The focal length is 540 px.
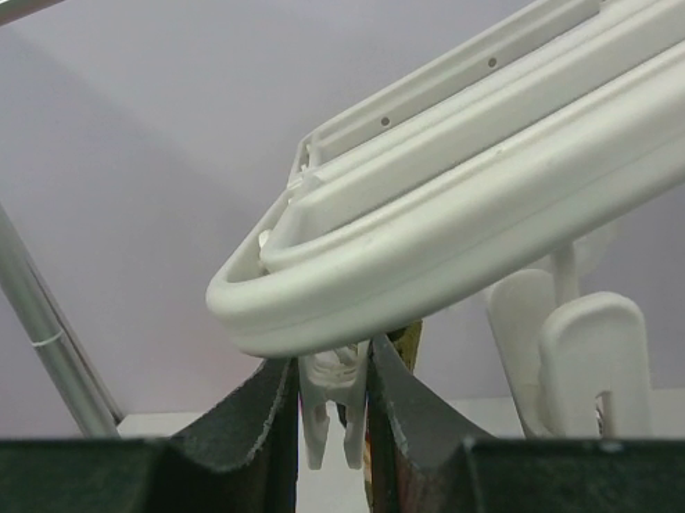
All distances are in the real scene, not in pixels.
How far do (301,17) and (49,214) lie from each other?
513 mm

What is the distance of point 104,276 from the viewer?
0.864 m

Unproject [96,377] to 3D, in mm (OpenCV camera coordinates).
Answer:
(-451, 222, 982)

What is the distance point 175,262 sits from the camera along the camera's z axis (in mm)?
811

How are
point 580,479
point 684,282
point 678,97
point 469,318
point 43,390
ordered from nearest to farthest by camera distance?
1. point 580,479
2. point 678,97
3. point 684,282
4. point 469,318
5. point 43,390

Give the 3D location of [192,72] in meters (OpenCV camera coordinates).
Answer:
(-0.186, -0.227, 0.669)

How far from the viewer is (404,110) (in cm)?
29.2

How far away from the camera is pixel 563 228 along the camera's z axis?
0.090m

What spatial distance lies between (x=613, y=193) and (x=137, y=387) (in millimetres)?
1000

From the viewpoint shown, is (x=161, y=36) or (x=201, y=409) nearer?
(x=161, y=36)

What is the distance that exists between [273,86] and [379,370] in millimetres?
591

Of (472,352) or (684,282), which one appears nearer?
(684,282)

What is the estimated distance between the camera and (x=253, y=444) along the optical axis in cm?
7.2

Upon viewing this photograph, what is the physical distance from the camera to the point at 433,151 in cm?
16.6

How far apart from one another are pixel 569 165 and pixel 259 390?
66 mm

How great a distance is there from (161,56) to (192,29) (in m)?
0.056

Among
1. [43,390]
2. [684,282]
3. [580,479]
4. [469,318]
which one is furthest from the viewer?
[43,390]

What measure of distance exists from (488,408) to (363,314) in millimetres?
701

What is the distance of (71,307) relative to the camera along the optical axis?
91.8 cm

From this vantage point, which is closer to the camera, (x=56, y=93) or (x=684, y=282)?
(x=684, y=282)

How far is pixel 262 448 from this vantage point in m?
0.071

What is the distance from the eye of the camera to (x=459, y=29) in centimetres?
56.8

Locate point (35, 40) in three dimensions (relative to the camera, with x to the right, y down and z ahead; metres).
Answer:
(-0.404, -0.284, 0.709)
